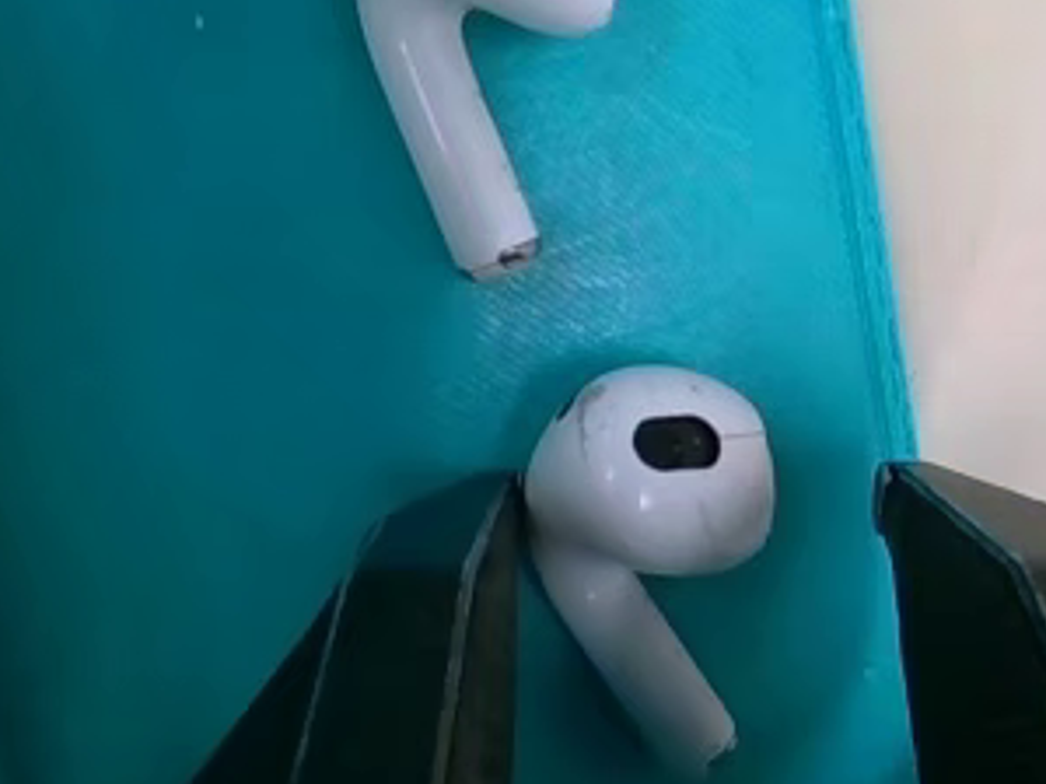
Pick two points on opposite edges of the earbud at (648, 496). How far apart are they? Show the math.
True span ≈ 2.5 cm
Endpoints: (616, 701), (670, 365)
Span in pixels = √((670 − 616)² + (701 − 365)²) = 340 px
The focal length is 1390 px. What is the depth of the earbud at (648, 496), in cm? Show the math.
Depth = focal length × true span / span in pixels = 1390 × 2.5 / 340 = 10.2 cm
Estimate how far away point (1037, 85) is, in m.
0.126
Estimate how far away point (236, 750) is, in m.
0.066
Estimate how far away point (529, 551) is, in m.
0.103
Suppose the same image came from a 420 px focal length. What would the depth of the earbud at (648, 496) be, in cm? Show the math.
Depth = focal length × true span / span in pixels = 420 × 2.5 / 340 = 3.1 cm
